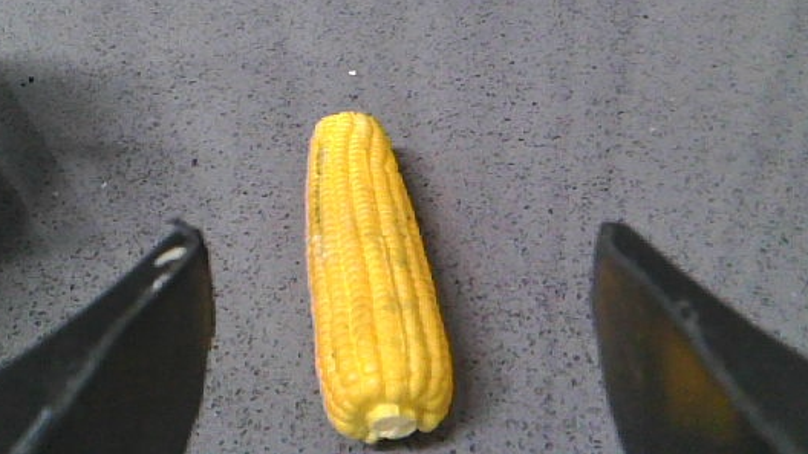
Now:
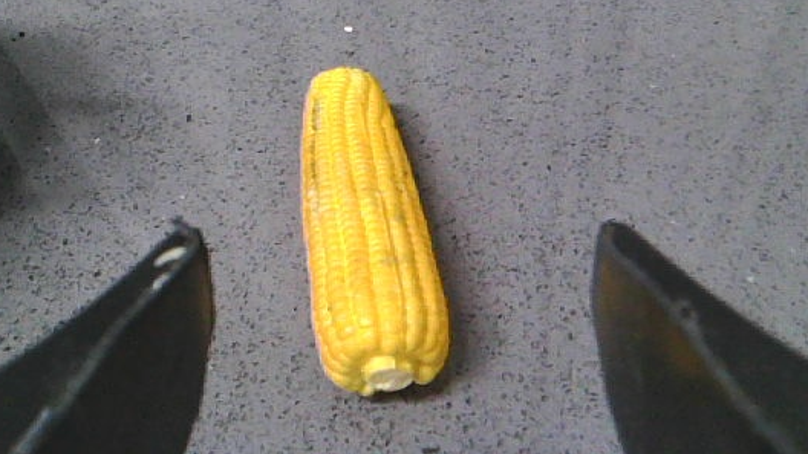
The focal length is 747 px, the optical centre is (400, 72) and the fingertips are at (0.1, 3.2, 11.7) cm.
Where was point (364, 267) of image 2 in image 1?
[368, 313]
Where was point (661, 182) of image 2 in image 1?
[662, 226]
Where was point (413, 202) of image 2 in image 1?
[417, 247]
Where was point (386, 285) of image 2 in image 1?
[389, 331]
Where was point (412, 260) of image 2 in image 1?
[415, 306]
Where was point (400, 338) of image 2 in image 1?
[403, 385]
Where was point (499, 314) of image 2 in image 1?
[502, 360]
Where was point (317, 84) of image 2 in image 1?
[321, 129]
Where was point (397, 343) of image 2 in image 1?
[400, 390]
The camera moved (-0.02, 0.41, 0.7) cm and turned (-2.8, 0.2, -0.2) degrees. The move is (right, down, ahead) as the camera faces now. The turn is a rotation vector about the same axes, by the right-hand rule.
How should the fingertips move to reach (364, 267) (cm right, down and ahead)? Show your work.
Match in image 1: (368, 313)
Lens distortion: small
Without the rotation = (368, 313) rotated by (2.8, -0.2, 0.2) degrees = (365, 273)
Shift in y = 273 - 267 = 6 px, too small to triangulate
Depth by eye ≈ 27.3 cm
Right of the camera = (x - centre x) * depth / focal length = (364 - 400) * 27.3 / 747 = -1.3 cm
Down from the camera = (y - centre y) * depth / focal length = (267 - 72) * 27.3 / 747 = 7.1 cm
From the fingertips = (right, down, depth) - fingertips = (-1.3, 7.1, 27.3) - (0.1, 3.2, 11.7) = (-1.4, 3.9, 15.6) cm
If I closed now, would that point be between the fingertips? no
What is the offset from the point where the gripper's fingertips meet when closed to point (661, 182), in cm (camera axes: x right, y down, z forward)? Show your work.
Match in image 1: (662, 226)
Lens distortion: small
Without the rotation = (662, 226) rotated by (2.8, -0.2, 0.2) degrees = (656, 189)
Shift in y = 189 - 182 = 7 px, too small to triangulate
Depth by eye ≈ 35.4 cm
Right of the camera = (x - centre x) * depth / focal length = (661 - 400) * 35.4 / 747 = 12.4 cm
Down from the camera = (y - centre y) * depth / focal length = (182 - 72) * 35.4 / 747 = 5.2 cm
From the fingertips = (right, down, depth) - fingertips = (12.4, 5.2, 35.4) - (0.1, 3.2, 11.7) = (12.3, 2.0, 23.7) cm
If I closed now, would that point be between the fingertips? no
